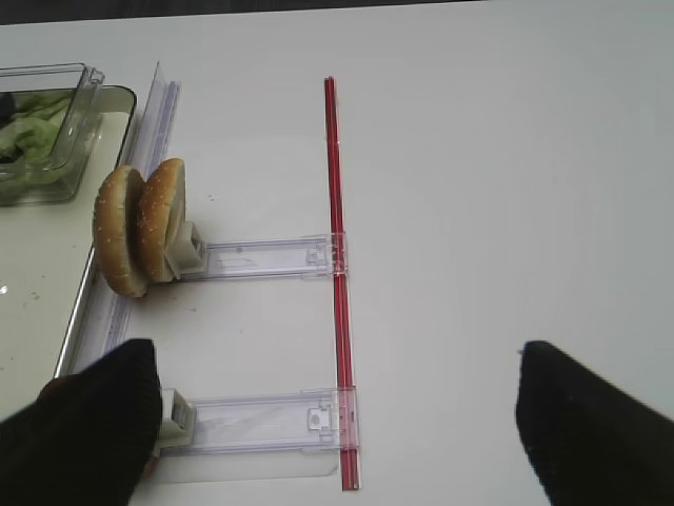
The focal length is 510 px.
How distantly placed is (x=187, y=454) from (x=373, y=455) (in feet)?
0.378

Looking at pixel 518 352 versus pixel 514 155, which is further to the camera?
pixel 514 155

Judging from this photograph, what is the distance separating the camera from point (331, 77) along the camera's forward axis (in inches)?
21.35

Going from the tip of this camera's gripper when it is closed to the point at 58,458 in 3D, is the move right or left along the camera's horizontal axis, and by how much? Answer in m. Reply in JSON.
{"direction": "left", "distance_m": 0.044}

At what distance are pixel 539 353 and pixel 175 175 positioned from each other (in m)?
0.301

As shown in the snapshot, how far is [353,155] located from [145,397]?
15.05 inches

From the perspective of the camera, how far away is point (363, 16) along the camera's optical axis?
0.609 meters

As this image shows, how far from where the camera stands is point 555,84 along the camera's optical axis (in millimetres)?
523

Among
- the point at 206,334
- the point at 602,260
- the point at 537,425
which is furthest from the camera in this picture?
the point at 602,260

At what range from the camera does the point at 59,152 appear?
425 millimetres

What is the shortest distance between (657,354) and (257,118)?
1.276ft

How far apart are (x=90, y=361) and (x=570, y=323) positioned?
339mm

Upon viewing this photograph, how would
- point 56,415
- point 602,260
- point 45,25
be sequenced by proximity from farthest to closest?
point 45,25, point 602,260, point 56,415

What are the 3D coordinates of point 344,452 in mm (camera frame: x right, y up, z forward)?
(3, -134, 320)

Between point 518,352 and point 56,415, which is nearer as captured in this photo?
point 56,415

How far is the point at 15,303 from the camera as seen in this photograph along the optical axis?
15.28 inches

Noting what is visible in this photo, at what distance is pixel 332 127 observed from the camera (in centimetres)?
49.8

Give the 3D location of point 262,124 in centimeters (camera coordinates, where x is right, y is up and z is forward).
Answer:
(-7.5, 10.9, 50.3)

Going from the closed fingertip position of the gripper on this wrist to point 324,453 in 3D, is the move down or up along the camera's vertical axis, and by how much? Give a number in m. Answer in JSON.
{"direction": "down", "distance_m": 0.101}

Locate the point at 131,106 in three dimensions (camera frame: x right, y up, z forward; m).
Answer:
(-0.205, 0.128, 0.508)

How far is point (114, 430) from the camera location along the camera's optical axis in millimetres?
99

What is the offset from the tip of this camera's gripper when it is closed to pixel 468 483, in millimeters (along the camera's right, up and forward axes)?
(77, -114, 189)

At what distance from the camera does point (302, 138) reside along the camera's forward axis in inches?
19.25

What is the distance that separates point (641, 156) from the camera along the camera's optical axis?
461 millimetres

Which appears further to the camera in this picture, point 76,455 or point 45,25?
point 45,25

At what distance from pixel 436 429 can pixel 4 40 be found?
630 mm

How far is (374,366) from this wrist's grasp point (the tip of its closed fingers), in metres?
0.242
